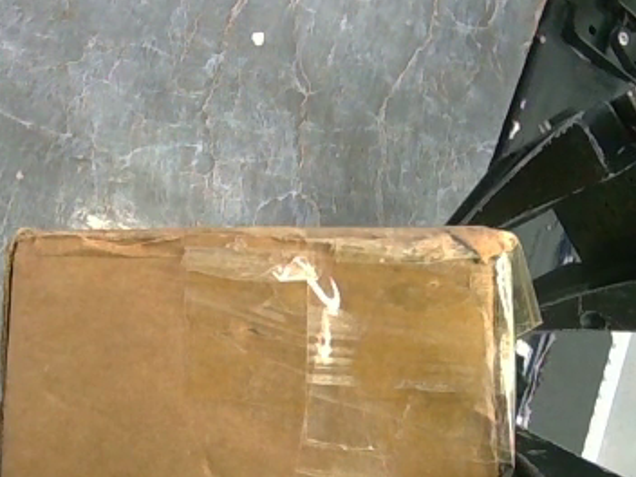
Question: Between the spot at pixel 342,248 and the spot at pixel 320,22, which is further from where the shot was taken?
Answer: the spot at pixel 320,22

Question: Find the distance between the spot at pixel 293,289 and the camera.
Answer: roughly 9.5 cm

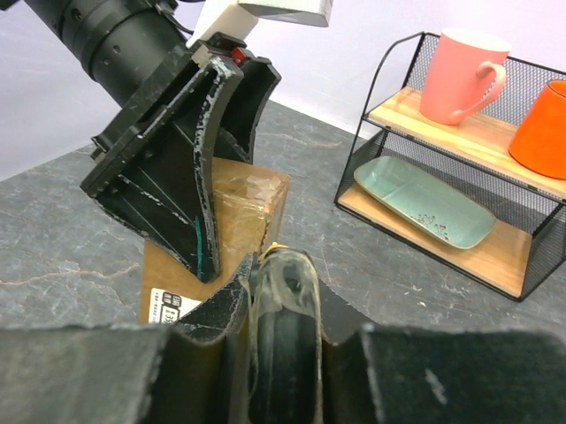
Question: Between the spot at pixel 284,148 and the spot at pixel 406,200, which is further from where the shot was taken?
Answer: the spot at pixel 284,148

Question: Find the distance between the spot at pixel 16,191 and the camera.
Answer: roughly 50.5 cm

